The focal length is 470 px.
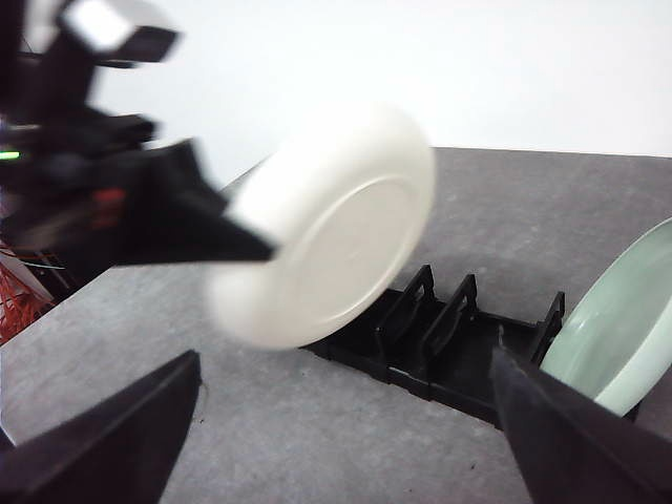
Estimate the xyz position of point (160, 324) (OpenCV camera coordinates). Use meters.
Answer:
(-0.275, 0.111, 0.709)

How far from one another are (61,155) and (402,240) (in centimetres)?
24.7

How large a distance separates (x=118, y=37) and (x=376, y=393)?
38.9cm

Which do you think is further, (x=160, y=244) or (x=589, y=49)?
(x=589, y=49)

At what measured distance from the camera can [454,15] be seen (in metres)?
0.719

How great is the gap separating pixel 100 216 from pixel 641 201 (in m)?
0.614

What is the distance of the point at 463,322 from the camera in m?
0.510

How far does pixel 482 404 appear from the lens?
0.424 meters

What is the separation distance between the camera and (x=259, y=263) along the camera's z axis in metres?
0.288

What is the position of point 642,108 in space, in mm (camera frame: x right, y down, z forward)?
(397, -190, 638)

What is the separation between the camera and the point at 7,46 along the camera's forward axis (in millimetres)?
229

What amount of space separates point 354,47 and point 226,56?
383 mm

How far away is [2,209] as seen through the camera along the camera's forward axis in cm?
24.3

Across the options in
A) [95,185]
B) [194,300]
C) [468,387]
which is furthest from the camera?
[194,300]

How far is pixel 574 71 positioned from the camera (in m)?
0.662

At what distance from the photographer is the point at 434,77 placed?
80.7cm

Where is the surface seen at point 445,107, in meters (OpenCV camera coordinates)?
(0.175, -0.250, 0.830)

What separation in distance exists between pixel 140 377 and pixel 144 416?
59.8 centimetres

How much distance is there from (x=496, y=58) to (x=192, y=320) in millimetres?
598

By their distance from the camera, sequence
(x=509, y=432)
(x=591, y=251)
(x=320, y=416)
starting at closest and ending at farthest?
(x=509, y=432) < (x=320, y=416) < (x=591, y=251)

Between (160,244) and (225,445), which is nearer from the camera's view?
(160,244)

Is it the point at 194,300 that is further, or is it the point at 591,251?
the point at 194,300

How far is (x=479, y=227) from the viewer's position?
0.660m
